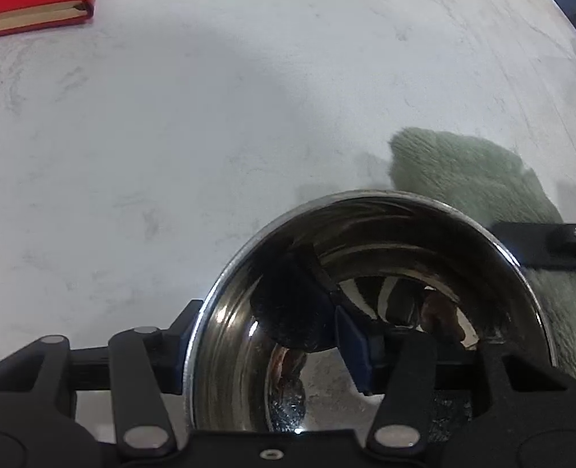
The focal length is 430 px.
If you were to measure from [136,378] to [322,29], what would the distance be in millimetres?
257

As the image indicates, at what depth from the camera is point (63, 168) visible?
185mm

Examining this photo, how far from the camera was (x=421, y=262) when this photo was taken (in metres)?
0.151

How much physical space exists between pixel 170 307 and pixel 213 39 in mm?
165

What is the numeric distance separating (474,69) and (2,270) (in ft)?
1.095

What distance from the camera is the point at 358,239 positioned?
145 mm

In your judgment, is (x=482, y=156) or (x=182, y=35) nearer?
(x=482, y=156)

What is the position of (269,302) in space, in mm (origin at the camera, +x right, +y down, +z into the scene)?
(-6, 21, 129)

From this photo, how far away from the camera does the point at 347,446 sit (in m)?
0.061

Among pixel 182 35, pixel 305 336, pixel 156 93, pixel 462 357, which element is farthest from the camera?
pixel 182 35

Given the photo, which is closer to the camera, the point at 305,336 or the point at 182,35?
the point at 305,336

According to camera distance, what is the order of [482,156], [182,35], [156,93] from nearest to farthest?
1. [482,156]
2. [156,93]
3. [182,35]

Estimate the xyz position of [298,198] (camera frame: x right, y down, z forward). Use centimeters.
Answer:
(0.5, -1.7, 20.8)

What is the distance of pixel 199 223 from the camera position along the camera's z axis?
0.191 metres

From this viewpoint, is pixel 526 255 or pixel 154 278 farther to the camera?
pixel 154 278

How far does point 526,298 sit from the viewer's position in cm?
13.3

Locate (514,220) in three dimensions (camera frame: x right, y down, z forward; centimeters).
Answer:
(9.2, -0.5, 15.6)

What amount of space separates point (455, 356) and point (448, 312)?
0.062m

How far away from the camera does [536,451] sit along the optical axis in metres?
0.053

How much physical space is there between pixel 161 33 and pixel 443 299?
0.710ft

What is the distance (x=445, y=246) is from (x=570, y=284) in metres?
0.056

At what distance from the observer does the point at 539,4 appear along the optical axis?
0.387 metres

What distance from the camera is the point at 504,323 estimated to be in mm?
139
